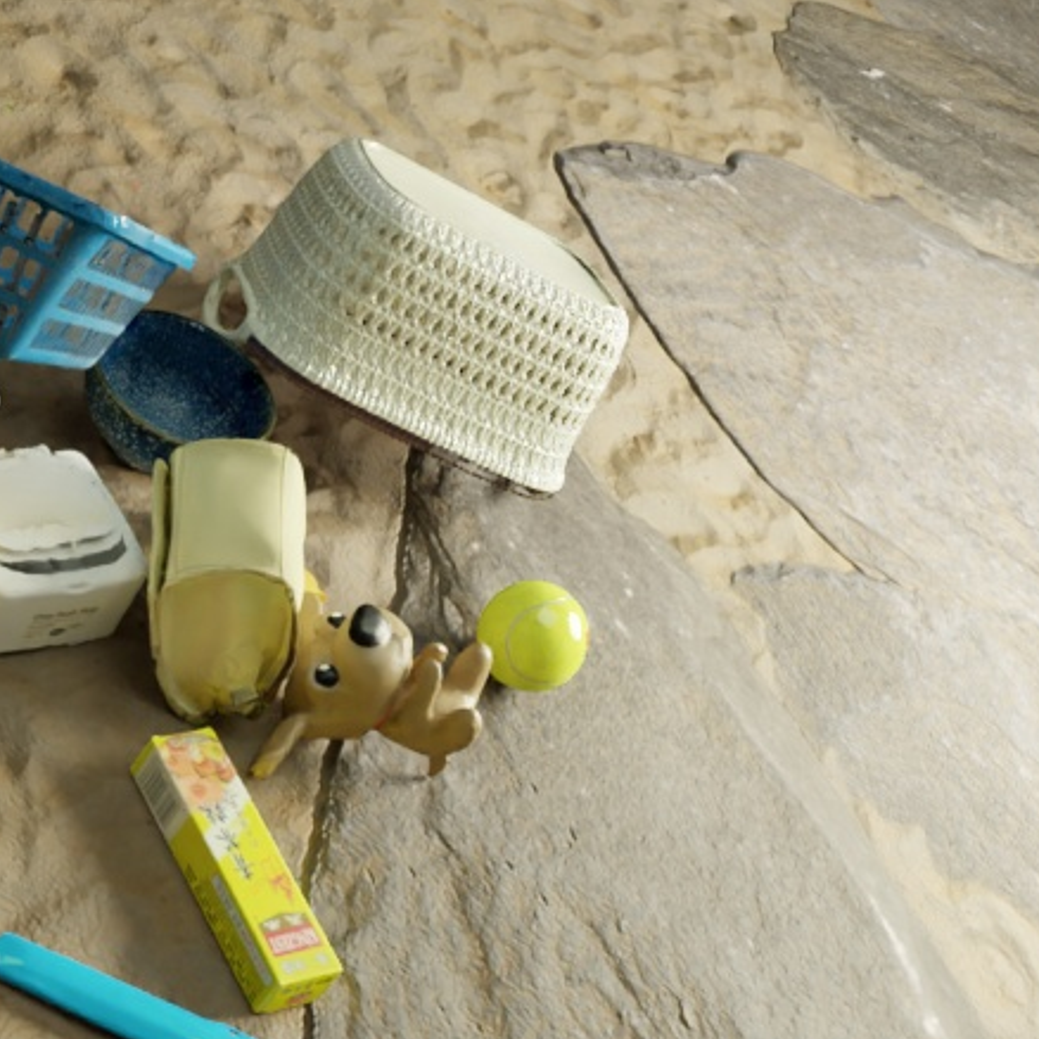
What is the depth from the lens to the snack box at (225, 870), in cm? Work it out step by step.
Opposite edges: (162, 734), (305, 1004)
Real size across the line of sight ~ 15.1 cm
Size in pixels = sqrt((305 - 162)**2 + (1004 - 734)**2) = 306 px
Focal length ~ 2180 px
Depth = focal length * real size / size in pixels = 2180 * 15.1 / 306 = 107.6 cm
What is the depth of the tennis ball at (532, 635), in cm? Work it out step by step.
Opposite edges: (474, 635), (589, 635)
Real size across the line of sight ~ 6.7 cm
Size in pixels = 589 - 474 = 115 px
Depth = focal length * real size / size in pixels = 2180 * 6.7 / 115 = 127.0 cm
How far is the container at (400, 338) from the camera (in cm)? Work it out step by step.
Opposite edges: (268, 223), (601, 400)
Real size across the line of sight ~ 23.5 cm
Size in pixels = sqrt((601 - 268)**2 + (400 - 223)**2) = 377 px
Depth = focal length * real size / size in pixels = 2180 * 23.5 / 377 = 135.9 cm
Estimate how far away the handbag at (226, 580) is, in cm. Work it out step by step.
Opposite edges: (221, 437), (231, 715)
Real size across the line of sight ~ 14.7 cm
Size in pixels = sqrt((231 - 221)**2 + (715 - 437)**2) = 278 px
Depth = focal length * real size / size in pixels = 2180 * 14.7 / 278 = 115.3 cm
